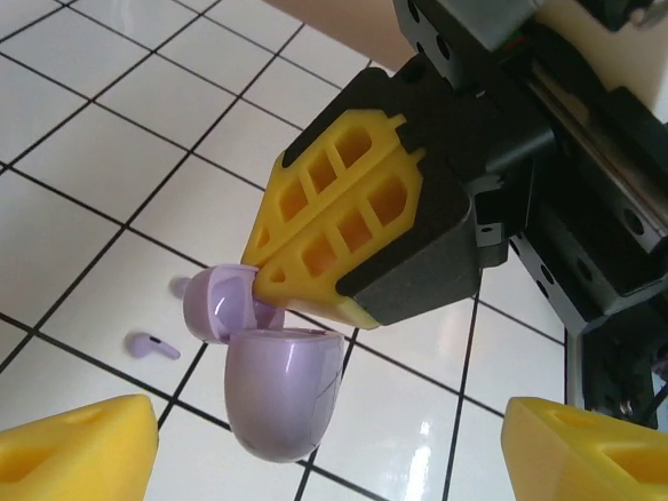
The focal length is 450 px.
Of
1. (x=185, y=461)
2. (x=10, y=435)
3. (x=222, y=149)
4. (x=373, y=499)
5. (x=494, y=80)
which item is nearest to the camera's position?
(x=10, y=435)

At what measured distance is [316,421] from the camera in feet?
0.364

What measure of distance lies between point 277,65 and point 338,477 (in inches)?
17.07

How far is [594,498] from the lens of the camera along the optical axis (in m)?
0.062

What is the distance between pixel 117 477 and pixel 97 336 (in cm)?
25.4

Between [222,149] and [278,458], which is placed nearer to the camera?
[278,458]

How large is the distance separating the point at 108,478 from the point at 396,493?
0.283m

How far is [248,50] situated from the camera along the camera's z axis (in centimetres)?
52.1

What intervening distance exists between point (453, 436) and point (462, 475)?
2.7cm

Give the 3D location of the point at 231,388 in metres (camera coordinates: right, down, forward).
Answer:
(-0.023, 0.031, 0.102)

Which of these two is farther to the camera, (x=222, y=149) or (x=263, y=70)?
(x=263, y=70)

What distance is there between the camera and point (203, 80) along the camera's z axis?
467 millimetres

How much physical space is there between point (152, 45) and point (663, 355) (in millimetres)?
620

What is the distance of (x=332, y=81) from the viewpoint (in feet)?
1.782

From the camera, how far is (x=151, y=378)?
29.5cm

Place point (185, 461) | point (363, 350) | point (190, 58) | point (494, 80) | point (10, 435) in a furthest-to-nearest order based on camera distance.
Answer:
point (190, 58) > point (363, 350) > point (185, 461) > point (494, 80) > point (10, 435)

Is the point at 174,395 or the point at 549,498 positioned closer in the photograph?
the point at 549,498

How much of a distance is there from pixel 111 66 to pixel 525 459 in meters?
0.483

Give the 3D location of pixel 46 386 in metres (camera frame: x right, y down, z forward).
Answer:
(-0.177, 0.083, 0.271)

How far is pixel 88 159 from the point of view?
368 mm

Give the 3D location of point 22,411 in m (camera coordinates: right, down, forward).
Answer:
(-0.184, 0.095, 0.260)

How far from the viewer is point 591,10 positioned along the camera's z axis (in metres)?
0.071

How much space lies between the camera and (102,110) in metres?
0.401
